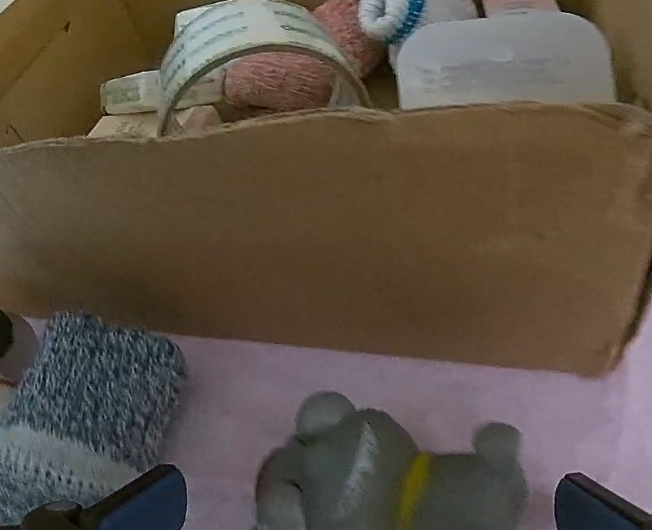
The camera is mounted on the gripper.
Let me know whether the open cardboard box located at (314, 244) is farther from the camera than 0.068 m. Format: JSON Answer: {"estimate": true}
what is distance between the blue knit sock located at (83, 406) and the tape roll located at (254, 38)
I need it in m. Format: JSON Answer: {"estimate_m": 0.129}
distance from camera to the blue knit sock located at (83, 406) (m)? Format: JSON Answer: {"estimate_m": 0.154}
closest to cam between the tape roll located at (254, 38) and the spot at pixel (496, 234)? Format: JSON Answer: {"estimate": "spot at pixel (496, 234)"}
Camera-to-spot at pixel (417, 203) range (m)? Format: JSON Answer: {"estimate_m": 0.116}
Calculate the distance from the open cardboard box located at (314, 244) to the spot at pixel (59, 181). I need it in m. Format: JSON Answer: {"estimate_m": 0.069}
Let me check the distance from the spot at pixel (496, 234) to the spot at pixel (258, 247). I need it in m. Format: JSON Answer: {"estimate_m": 0.059}
